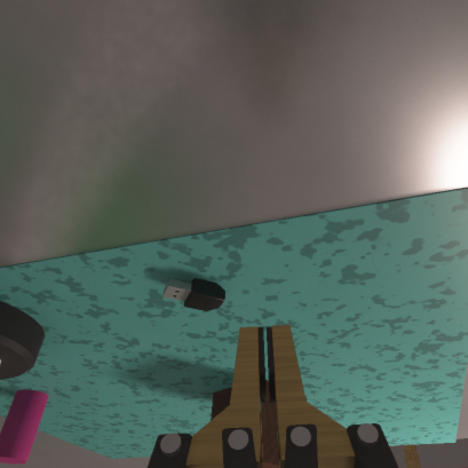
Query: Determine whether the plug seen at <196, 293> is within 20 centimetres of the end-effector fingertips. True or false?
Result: True
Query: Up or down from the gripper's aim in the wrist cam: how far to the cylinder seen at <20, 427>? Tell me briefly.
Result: Roughly 22.2 centimetres down.
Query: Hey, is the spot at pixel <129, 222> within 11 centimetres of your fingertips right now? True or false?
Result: True
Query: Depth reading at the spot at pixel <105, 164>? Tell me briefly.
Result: 16.0 centimetres.
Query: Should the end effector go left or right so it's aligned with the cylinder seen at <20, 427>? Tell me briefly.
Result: The cylinder seen at <20, 427>? left.
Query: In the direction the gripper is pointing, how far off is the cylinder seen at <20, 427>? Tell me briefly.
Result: That'd be 11.8 centimetres.
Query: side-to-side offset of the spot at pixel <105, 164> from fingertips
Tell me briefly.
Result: 5.8 centimetres to the left, roughly.
